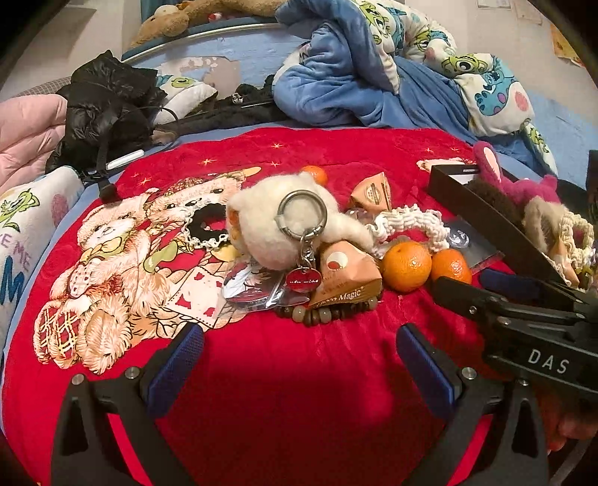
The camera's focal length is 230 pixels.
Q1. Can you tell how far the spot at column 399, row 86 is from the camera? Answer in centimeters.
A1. 56.2 cm

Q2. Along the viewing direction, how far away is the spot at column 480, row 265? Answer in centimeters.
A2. 16.5 cm

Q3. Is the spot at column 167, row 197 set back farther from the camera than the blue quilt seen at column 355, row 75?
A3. No

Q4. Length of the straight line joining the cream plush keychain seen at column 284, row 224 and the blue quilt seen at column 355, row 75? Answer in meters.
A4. 0.742 m

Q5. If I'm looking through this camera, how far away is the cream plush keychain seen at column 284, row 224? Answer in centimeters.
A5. 10.9 cm

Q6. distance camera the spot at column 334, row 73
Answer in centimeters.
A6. 51.8 cm

